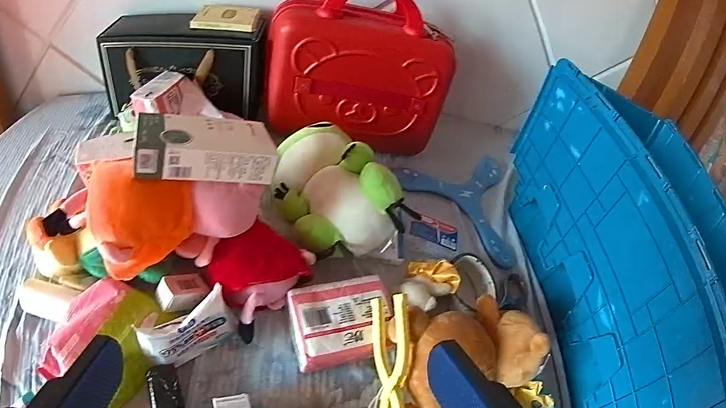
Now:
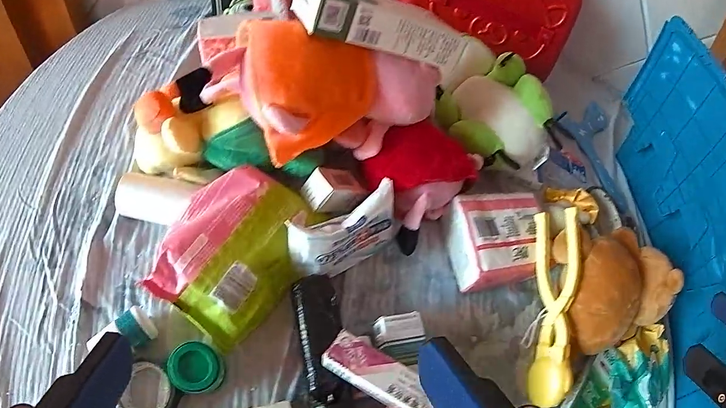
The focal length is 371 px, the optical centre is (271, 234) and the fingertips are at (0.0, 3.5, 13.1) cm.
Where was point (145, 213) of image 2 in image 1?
[43, 312]
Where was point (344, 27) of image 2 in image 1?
[158, 168]
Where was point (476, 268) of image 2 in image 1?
[304, 354]
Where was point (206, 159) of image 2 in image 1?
[84, 268]
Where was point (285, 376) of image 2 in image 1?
out of view
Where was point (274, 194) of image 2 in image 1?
[129, 301]
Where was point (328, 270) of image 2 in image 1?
[174, 360]
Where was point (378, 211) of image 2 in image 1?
[210, 312]
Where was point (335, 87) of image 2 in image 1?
[153, 221]
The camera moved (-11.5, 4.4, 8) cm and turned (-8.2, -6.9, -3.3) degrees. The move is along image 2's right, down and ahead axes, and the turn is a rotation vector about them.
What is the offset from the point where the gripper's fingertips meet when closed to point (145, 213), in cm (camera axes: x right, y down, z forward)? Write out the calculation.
Match in image 1: (43, 312)
Lens distortion: too large to triangulate
Depth ≈ 34.7 cm
Right of the camera ≈ -12.2 cm
Down from the camera ≈ -2.1 cm
From the fingertips = (right, down, depth) - fingertips = (-12.2, -2.1, 34.7) - (0.0, 3.5, 13.1) = (-12.2, -5.6, 21.6) cm
Between the fingers? no
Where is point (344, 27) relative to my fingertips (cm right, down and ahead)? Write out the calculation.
Match in image 1: (158, 168)
Lens distortion: too large to triangulate
Depth ≈ 24.3 cm
Right of the camera ≈ 5.4 cm
Down from the camera ≈ -15.6 cm
From the fingertips = (right, down, depth) - fingertips = (5.4, -15.6, 24.3) - (0.0, 3.5, 13.1) = (5.4, -19.1, 11.2) cm
Between the fingers? no
